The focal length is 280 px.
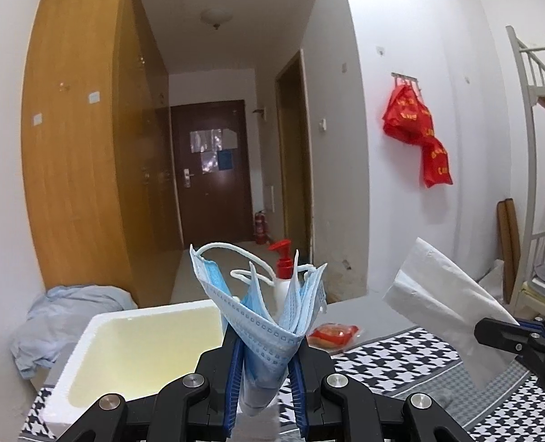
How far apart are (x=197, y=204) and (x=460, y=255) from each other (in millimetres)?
3222

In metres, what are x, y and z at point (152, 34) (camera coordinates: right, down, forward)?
(-1.122, -1.863, 2.065)

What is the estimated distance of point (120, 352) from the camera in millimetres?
256

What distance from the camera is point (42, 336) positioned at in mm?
796

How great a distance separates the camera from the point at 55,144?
1061 mm

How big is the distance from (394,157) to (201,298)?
184.9 cm

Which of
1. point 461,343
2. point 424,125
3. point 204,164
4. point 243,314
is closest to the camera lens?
point 243,314

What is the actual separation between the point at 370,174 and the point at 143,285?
55.17 inches

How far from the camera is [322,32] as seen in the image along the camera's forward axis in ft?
5.128

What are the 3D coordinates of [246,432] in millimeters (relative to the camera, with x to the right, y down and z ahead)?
(-17, 139, 144)

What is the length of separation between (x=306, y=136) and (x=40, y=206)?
1903 millimetres

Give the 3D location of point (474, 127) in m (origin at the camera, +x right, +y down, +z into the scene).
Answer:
(1.429, -0.724, 1.516)

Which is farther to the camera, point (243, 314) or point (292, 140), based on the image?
point (292, 140)

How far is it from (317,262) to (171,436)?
2.204 meters

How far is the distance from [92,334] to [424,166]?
66.12 inches

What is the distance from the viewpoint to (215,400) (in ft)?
0.222

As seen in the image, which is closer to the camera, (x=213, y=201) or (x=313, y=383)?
(x=313, y=383)

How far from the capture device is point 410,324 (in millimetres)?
470

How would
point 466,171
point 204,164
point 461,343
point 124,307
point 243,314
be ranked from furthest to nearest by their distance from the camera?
point 204,164 → point 466,171 → point 124,307 → point 461,343 → point 243,314

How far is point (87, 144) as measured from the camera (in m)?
1.114

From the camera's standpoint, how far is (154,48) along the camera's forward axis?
7.248 feet

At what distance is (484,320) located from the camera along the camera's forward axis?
138mm
